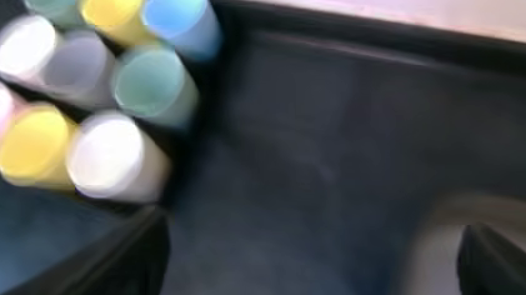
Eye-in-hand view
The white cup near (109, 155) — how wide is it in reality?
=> 9.3 cm.
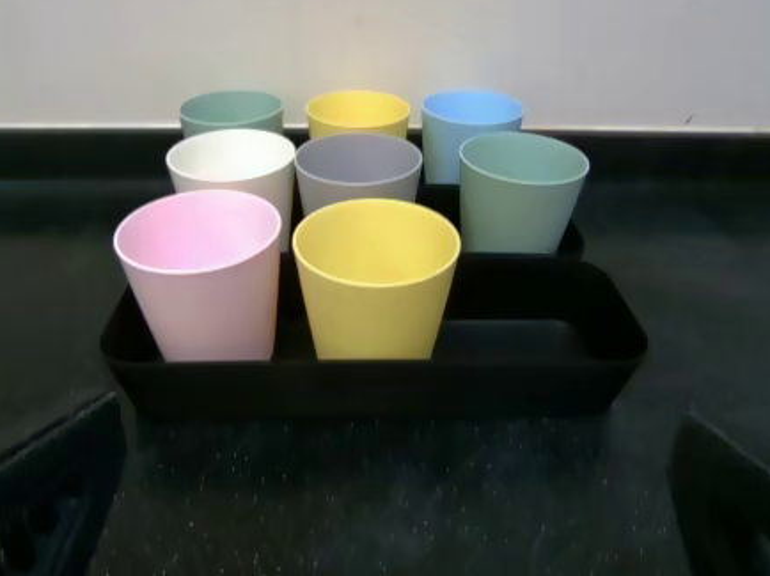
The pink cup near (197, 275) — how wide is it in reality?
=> 6.5 cm.
